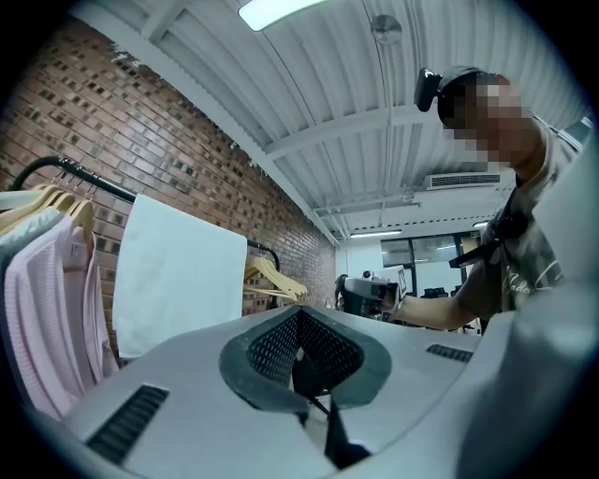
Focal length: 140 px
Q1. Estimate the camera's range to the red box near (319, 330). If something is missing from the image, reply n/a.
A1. n/a

Q2. the depth at the surface at (324, 262)?
A2. Approximately 122.3 inches.

Q3. How far into the scene is the white cloth near (179, 272), counting from the camera? If something is missing from the image, reply n/a.
A3. 12.7 inches or so.

Q4. Locate a brick wall and estimate the distance from the camera (inches). If something is missing from the image, reply n/a.
A4. (187, 140), 26.0 inches

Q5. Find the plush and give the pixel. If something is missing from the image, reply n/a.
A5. n/a

Q6. Please tell me the depth of the surface at (178, 224) as seen from the camera.
A6. Depth: 13.1 inches.

